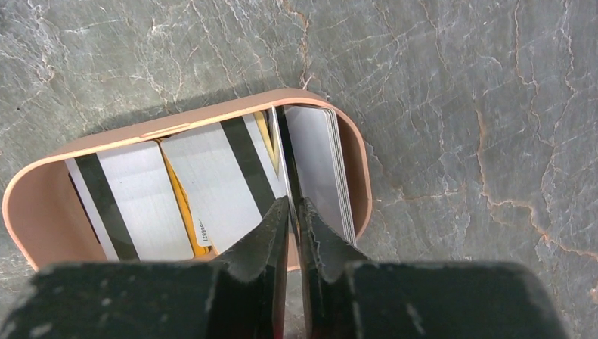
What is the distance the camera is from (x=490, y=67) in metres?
0.209

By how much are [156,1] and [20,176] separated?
4.37 inches

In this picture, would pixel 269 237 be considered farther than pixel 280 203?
No

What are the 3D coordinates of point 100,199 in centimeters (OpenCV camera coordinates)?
(-12.1, 1.8, 19.7)

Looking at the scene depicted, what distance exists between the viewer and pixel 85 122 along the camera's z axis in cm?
19.2

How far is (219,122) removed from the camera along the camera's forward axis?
0.601 feet

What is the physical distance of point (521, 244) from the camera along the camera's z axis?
0.273 meters

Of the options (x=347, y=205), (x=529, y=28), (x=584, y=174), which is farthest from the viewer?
(x=584, y=174)

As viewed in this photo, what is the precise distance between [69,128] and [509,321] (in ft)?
0.748

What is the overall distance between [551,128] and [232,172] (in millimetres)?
226

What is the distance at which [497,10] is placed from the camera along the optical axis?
0.643 feet

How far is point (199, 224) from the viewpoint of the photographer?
209mm

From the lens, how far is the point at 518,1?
0.195 meters

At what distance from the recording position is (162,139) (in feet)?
0.601

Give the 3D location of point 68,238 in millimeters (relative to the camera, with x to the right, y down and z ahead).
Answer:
(-140, 42, 196)

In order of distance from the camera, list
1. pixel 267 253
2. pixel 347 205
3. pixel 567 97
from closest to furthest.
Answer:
pixel 267 253, pixel 347 205, pixel 567 97

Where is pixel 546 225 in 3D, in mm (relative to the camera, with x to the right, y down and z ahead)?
(203, 46, 268)

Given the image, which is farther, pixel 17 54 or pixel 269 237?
pixel 17 54

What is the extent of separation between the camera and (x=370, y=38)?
19.3cm

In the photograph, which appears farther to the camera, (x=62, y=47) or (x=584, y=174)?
(x=584, y=174)

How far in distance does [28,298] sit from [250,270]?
0.043 metres

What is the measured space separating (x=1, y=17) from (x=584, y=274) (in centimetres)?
46.6

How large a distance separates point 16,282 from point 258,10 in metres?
0.248
